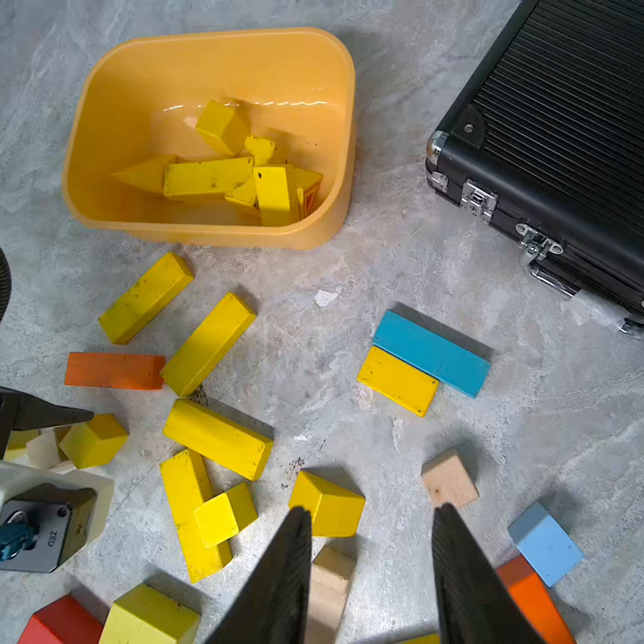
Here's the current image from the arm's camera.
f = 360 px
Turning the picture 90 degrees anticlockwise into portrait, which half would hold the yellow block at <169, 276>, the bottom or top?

bottom

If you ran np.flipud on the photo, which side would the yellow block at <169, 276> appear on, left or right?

left

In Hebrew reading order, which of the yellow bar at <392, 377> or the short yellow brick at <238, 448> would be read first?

the yellow bar

